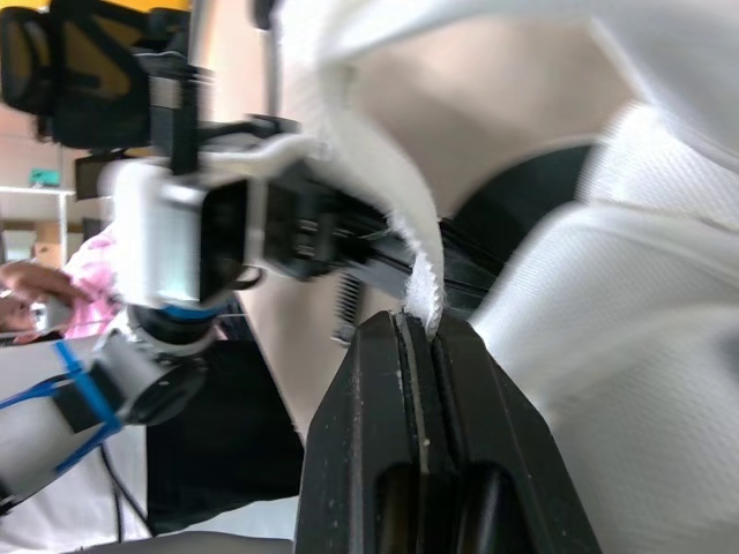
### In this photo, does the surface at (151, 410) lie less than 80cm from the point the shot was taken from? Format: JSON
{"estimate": true}

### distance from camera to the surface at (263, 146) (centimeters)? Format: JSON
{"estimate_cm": 19.4}

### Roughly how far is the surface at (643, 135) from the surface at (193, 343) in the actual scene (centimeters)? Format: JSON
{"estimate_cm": 29.1}

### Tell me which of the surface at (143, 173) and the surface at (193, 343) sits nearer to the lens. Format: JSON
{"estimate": "surface at (143, 173)"}

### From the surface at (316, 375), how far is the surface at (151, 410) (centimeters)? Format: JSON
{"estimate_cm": 13.0}

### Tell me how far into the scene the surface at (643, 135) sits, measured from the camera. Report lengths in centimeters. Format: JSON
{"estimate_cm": 11.8}

